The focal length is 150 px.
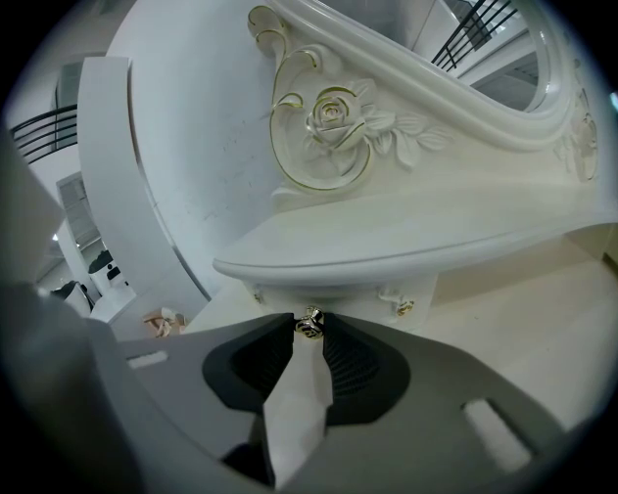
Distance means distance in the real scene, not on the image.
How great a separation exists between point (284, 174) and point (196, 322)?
0.27 metres

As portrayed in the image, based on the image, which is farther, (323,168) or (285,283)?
(323,168)

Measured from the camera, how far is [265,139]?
22.1cm

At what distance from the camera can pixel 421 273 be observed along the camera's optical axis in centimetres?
6.3

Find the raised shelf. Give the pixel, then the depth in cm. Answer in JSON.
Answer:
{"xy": [408, 238], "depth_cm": 7.7}

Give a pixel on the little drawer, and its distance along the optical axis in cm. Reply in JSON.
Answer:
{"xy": [345, 293], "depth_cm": 10.2}

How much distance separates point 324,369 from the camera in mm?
106

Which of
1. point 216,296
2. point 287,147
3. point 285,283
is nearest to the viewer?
point 285,283

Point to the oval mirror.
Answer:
[507, 71]

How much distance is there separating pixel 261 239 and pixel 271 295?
5.7 cm

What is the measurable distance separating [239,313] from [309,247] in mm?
165

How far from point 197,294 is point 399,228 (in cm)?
85.6

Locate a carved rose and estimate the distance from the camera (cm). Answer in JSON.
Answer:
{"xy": [333, 113], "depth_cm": 12.5}

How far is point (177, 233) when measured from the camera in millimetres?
489

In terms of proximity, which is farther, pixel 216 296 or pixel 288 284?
pixel 216 296

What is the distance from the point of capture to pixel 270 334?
0.242ft

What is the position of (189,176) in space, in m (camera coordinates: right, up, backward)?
(-0.334, 0.196, -0.326)

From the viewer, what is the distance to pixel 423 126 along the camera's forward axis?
115 millimetres

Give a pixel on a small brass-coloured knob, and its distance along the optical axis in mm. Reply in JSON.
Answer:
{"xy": [309, 322], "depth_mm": 99}

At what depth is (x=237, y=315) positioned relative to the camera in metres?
0.19

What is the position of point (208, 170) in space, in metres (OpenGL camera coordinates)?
(-0.245, 0.185, -0.297)

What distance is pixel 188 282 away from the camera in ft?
1.95
